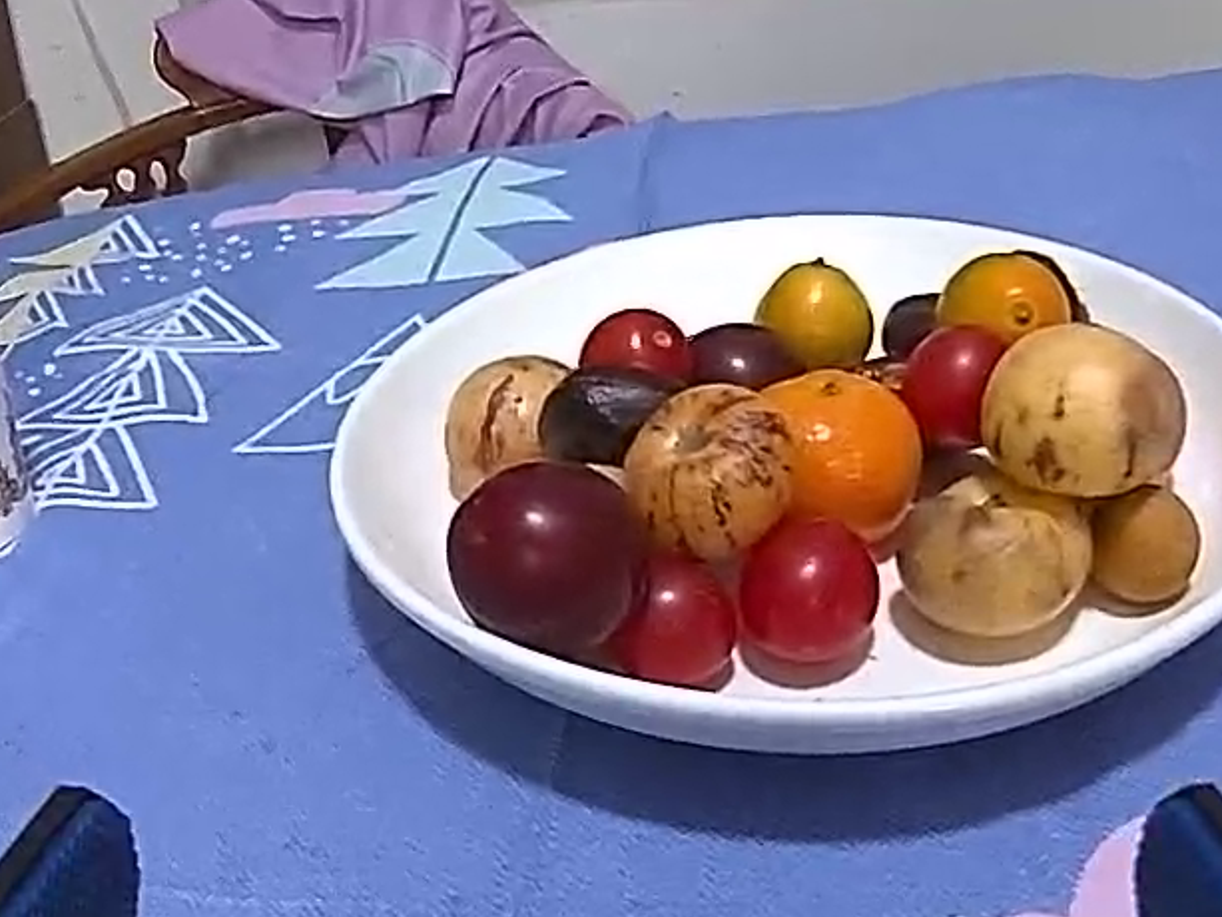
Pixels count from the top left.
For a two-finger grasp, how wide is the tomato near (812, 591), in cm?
3.1 centimetres
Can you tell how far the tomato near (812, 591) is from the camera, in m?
0.260 metres
